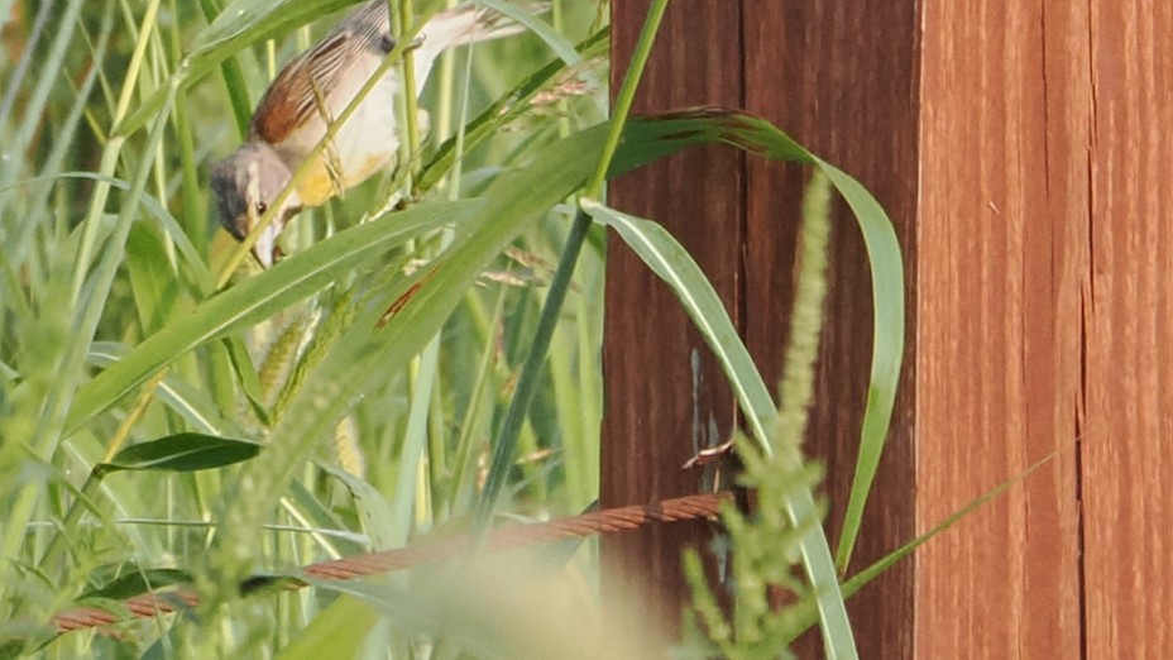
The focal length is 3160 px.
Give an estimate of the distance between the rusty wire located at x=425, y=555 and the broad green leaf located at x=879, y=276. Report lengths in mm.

169

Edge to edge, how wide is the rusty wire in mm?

6

